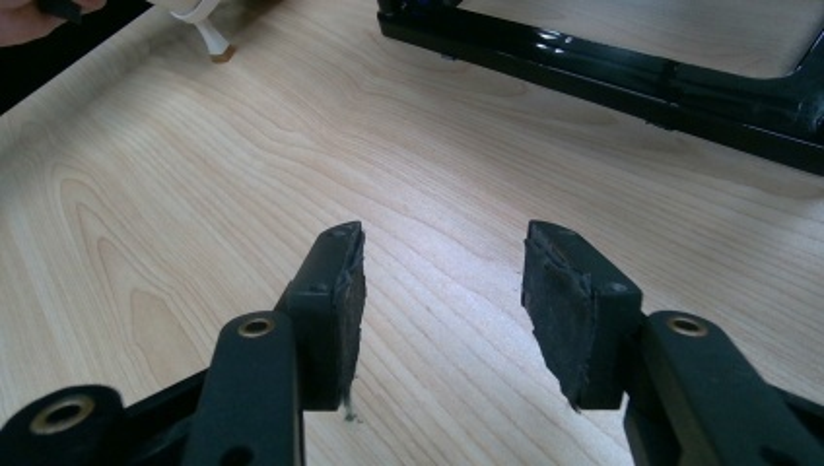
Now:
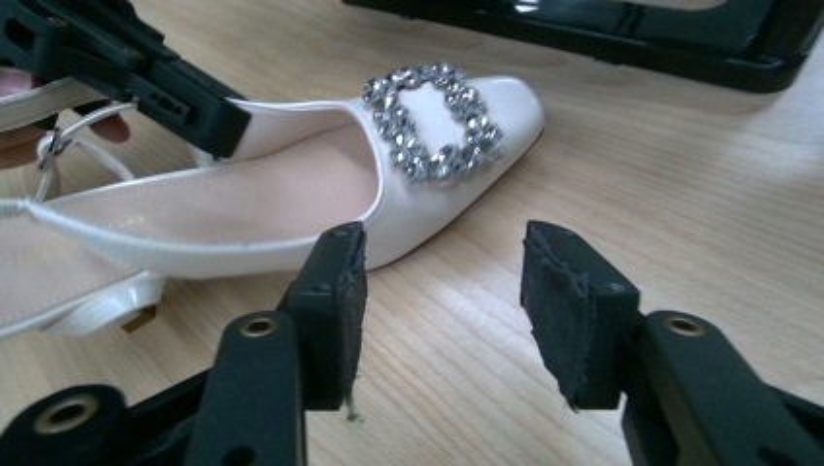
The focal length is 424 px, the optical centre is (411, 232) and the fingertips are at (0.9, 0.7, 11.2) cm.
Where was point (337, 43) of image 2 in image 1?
[375, 79]
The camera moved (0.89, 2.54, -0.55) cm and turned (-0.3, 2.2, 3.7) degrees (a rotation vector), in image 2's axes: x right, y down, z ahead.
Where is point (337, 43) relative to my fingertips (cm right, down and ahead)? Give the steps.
Same point in image 1: (375, 79)
Lens distortion: small
With the camera's turn undone = (375, 79) rotated by (0.3, -2.2, -3.7) degrees = (349, 79)
Parallax in y = 79 - 43 = 36 px
Pixels from centre = 79 - 232 = -153 px
Depth = (focal length * move down - pixels from centre * move ahead) / parallax = (424 * 2.54 - (-153) * (-0.55)) / 36 = (1076.96 - 84.15) / 36 = 992.81 / 36 = 27.6 cm
Right of the camera = (x - centre x) * depth / focal length = (337 - 411) * 27.6 / 424 = -4.8 cm
Down from the camera = (y - centre y) * depth / focal length = (43 - 232) * 27.6 / 424 = -12.3 cm
From the fingertips = (right, down, depth) - fingertips = (-4.8, -12.3, 27.6) - (0.9, 0.7, 11.2) = (-5.7, -13.0, 16.4) cm
Would closing now pinch that exact spot? no
